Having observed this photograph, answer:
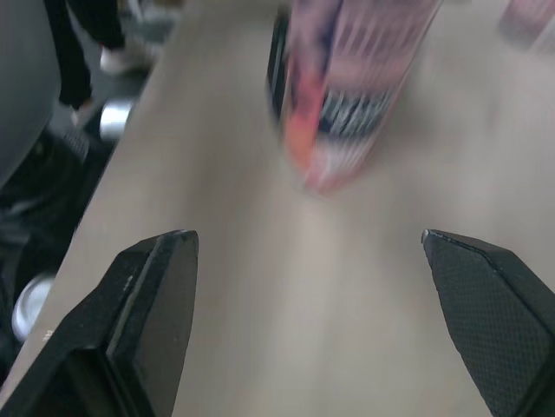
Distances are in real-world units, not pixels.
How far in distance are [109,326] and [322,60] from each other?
12.4 centimetres

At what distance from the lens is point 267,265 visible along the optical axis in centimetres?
19.7

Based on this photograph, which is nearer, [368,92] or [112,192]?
[368,92]

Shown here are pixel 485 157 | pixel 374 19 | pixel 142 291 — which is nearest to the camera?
pixel 142 291

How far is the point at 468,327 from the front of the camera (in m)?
0.08

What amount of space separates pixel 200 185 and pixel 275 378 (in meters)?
0.12

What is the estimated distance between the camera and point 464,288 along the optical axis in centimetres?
8.1

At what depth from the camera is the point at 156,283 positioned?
6.5 centimetres

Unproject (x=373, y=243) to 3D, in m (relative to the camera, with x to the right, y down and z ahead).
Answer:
(0.056, 0.021, 0.203)

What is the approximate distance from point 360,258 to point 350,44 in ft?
0.38

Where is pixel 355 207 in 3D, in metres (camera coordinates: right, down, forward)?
(0.048, -0.001, 0.214)

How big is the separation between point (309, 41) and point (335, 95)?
0.084ft

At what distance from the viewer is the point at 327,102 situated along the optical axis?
0.514 feet

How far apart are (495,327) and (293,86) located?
13.5 cm

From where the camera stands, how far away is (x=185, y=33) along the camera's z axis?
0.30m

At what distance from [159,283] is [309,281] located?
0.446 ft

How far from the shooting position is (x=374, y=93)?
0.15 m

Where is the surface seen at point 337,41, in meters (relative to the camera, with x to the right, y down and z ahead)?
(0.023, -0.064, 0.129)

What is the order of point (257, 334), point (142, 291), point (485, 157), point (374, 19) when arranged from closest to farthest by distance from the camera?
point (142, 291) < point (374, 19) < point (257, 334) < point (485, 157)

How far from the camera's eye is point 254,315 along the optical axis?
0.18 meters

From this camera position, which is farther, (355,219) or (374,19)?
(355,219)

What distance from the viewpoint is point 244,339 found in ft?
0.57
